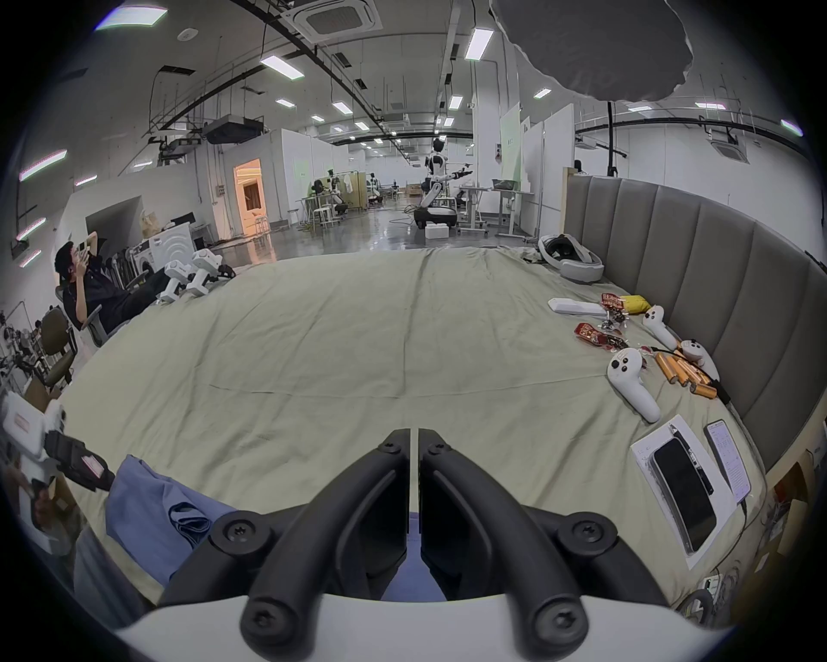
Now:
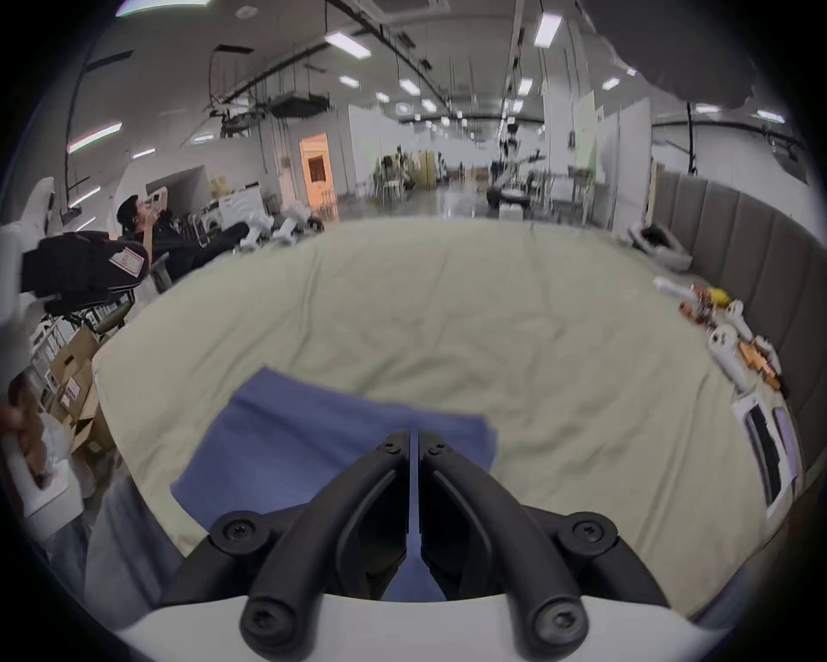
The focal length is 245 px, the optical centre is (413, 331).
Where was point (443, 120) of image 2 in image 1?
[376, 140]
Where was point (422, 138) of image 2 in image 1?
[357, 158]
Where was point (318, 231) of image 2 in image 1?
[229, 278]
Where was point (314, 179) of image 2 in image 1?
[249, 205]
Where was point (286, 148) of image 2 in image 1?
[221, 175]
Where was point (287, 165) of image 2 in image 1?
[222, 193]
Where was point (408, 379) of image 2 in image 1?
[249, 450]
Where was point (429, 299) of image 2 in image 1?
[287, 364]
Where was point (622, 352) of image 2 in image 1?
[469, 409]
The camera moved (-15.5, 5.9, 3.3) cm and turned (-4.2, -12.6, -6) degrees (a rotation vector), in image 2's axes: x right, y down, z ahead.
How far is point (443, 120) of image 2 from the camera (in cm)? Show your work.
Same point in image 1: (376, 140)
Lens distortion: too large to triangulate
Depth by eye ≈ 491.7 cm
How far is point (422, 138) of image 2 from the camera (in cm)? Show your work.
Same point in image 1: (357, 158)
Lens distortion: too large to triangulate
Depth by eye ≈ 532.9 cm
